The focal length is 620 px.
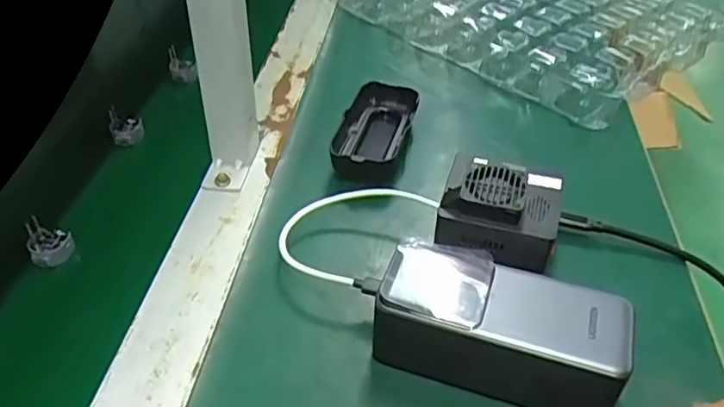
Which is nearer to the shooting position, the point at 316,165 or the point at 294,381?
the point at 294,381

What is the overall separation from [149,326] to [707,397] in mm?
316

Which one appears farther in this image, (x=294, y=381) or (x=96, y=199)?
(x=96, y=199)

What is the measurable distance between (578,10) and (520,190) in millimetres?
297

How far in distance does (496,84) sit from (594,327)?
1.023ft

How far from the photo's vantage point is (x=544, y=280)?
334 millimetres

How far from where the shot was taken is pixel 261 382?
0.342m

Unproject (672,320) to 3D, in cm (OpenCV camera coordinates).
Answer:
(19.0, 7.1, 37.8)

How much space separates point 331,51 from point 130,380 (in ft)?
1.201

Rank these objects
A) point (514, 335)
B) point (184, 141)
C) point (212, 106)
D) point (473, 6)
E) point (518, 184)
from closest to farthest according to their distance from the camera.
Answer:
point (514, 335), point (518, 184), point (212, 106), point (184, 141), point (473, 6)

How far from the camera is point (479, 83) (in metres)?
0.579

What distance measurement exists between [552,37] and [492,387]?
369 mm

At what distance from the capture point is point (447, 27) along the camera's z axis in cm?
60.2

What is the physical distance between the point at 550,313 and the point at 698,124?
1.338 meters

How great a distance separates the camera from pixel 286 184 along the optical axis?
45.4 cm

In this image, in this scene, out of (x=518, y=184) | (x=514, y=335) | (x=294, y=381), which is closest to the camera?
(x=514, y=335)

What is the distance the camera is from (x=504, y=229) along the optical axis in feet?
1.279

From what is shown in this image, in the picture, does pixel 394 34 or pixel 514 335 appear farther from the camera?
pixel 394 34

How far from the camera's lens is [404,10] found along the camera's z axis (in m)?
0.634

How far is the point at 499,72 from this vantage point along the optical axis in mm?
570

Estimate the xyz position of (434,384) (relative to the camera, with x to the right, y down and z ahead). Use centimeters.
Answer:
(4.0, 9.9, 34.1)

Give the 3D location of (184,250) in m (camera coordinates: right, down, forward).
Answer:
(-0.119, 0.031, 0.413)

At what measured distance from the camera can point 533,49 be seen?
0.559 meters
